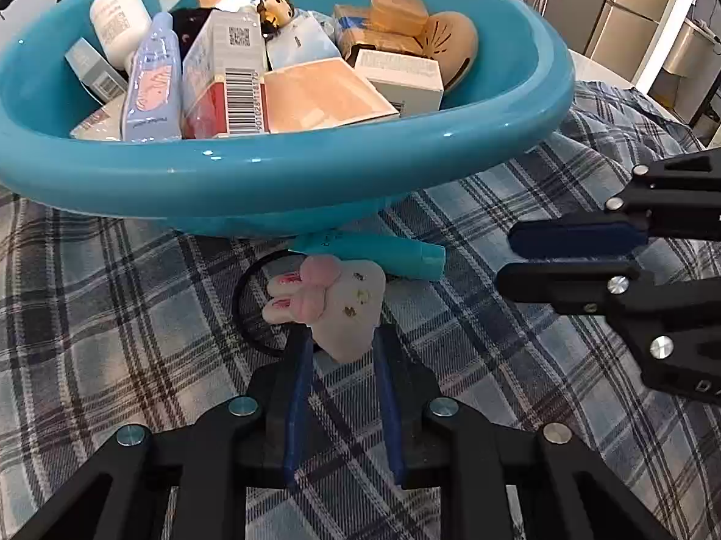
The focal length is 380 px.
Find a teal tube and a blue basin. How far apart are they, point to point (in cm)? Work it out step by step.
Teal tube: pixel (380, 257), depth ≈ 16.6 cm
Blue basin: pixel (281, 156), depth ≈ 8.0 cm
Offset across the image ≈ 4.0 cm
Depth offset = 16.6 − 8.0 = 8.6 cm
Total distance = √(offset across the image² + depth offset²) = √(4.0² + 8.6²) = 9.5 cm
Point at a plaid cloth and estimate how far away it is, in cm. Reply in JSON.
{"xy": [37, 313], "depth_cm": 12.9}
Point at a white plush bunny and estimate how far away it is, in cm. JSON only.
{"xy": [343, 299], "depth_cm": 14.3}
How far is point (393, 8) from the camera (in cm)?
22.4
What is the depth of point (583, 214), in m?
0.13
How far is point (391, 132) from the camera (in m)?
0.09
